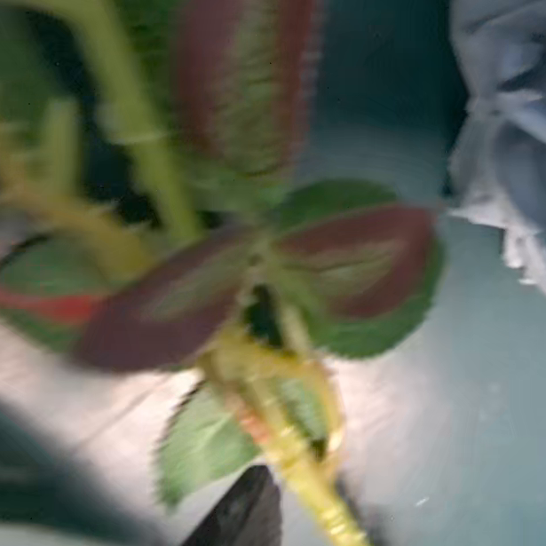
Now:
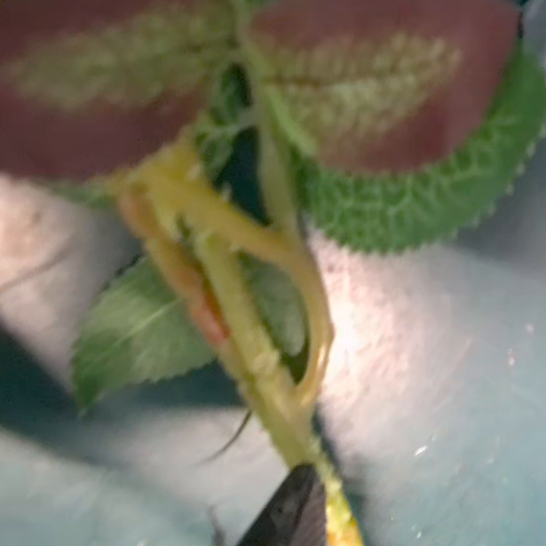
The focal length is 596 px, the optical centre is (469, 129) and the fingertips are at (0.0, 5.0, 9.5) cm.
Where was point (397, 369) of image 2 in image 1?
[393, 440]
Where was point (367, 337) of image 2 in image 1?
[367, 419]
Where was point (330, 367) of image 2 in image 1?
[343, 445]
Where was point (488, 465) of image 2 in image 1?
[479, 504]
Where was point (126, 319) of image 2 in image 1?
[191, 440]
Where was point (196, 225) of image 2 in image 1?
[245, 367]
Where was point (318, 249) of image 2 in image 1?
[323, 362]
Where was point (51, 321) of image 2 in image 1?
[132, 452]
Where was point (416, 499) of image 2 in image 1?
[426, 540]
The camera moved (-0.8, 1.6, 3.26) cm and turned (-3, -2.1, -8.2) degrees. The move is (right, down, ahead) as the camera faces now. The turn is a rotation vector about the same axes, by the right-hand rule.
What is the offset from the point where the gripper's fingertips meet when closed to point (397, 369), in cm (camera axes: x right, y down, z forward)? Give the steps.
Match in image 1: (393, 440)
Lens distortion: small, but non-square pixels can throw off triangulation
Depth ≈ 11.0 cm
Right of the camera ≈ -1.3 cm
Down from the camera ≈ 4.1 cm
From the fingertips = (right, down, depth) - fingertips = (-1.3, 4.1, 11.0) - (0.0, 5.0, 9.5) = (-1.3, -0.9, 1.5) cm
If I closed now, would that point be between the fingertips? no
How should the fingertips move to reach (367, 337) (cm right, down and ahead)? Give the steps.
Match in image 1: (367, 419)
Lens distortion: small, but non-square pixels can throw off triangulation
Depth ≈ 10.5 cm
Right of the camera ≈ -1.8 cm
Down from the camera ≈ 3.4 cm
From the fingertips = (right, down, depth) - fingertips = (-1.8, 3.4, 10.5) - (0.0, 5.0, 9.5) = (-1.8, -1.6, 1.0) cm
If I closed now, would that point be between the fingertips? no
